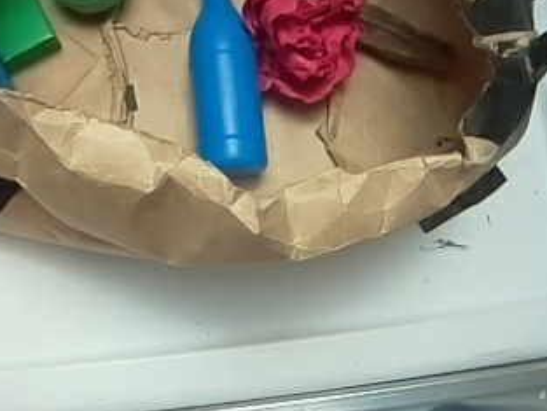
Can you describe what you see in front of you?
I see a brown paper bag with a crumpled, rolled edge lying open on a white surface. Inside it are a blue bottle, a crumpled red wad and some green items that are partly cut off at the top. There are black strips on the bag and a shiny metallic edge along the bottom of the view.
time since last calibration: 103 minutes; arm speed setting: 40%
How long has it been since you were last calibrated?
103 minutes
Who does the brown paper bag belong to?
I can't tell from the photo.
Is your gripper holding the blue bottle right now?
No, nothing is gripping it.
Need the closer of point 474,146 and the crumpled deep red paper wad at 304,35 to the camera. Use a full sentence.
Comparing point 474,146 and the crumpled deep red paper wad at 304,35, the smaller distance from the camera belongs to point 474,146.
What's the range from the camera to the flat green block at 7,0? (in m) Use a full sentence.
The distance from the camera to the flat green block at 7,0 is 0.274 metres.
